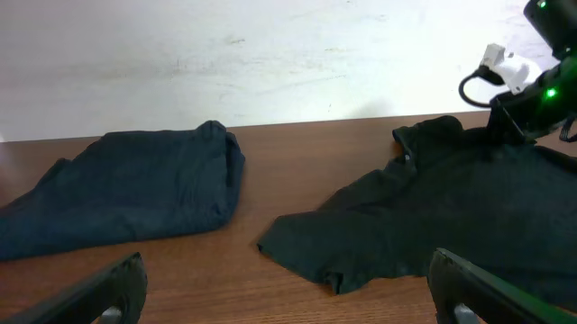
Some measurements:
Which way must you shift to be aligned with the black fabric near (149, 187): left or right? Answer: That's left.
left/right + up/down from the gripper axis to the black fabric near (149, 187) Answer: Shift 17.7 centimetres left and 11.9 centimetres down.
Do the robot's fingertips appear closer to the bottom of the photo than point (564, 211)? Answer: Yes.
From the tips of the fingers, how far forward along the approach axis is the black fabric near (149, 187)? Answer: Still 24.7 centimetres.
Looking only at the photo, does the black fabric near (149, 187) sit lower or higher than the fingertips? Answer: The black fabric near (149, 187) is higher in the photo.
